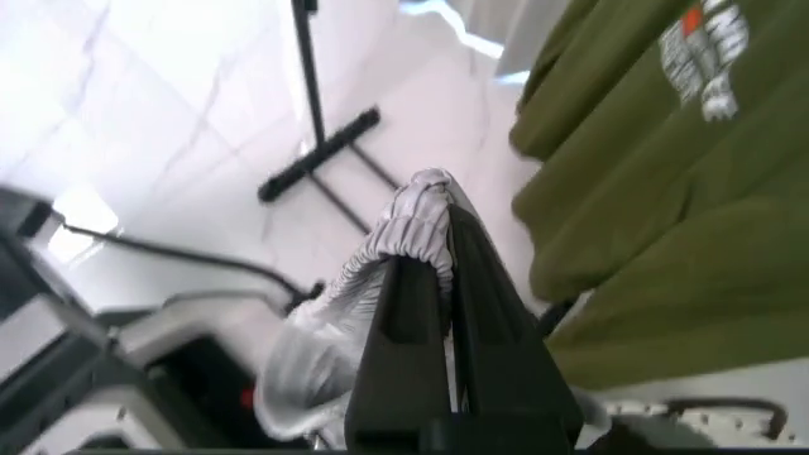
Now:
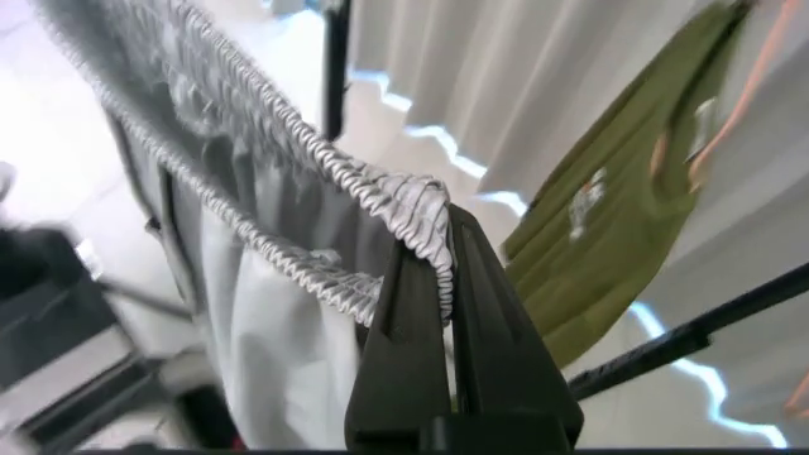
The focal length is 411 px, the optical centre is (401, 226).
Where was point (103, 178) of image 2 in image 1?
[53, 107]
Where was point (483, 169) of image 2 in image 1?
[499, 48]
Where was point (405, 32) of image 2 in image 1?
out of view
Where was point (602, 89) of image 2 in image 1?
out of view
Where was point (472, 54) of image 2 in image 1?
out of view
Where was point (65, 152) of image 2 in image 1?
[0, 79]
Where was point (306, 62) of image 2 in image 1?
out of view
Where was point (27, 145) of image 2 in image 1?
out of view
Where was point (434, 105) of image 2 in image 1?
out of view
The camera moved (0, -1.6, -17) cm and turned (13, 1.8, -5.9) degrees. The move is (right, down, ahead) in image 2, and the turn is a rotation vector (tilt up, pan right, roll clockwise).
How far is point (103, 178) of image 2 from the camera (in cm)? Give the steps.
Match in image 1: (53, 107)
Lens distortion: small
Without the rotation = (53, 107) rotated by (-13, -1.8, 5.9) degrees = (57, 167)
Shift in x = 57 - 103 = -46 px
Pixels from centre = 57 - 401 = -344 px
Depth = (focal length × move right - pixels from centre × move ahead) / shift = (411 × 0 - (-344) × (-17)) / (-46) = (0 - 5848) / (-46) = -5848 / (-46) = 127.1 cm
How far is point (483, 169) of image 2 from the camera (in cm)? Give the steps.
Match in image 1: (499, 48)
Lens distortion: small
Without the rotation = (499, 48) rotated by (-13, -1.8, 5.9) degrees = (491, 160)
Shift in y = 160 - 169 = -9 px, too small to triangulate
Depth by eye ≈ 155.0 cm
